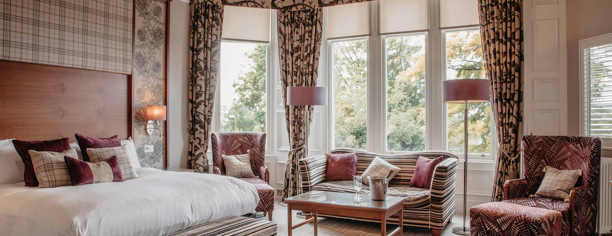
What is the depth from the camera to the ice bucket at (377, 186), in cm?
324.8
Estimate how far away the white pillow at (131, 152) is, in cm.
420.3
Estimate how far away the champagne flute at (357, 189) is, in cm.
337.1
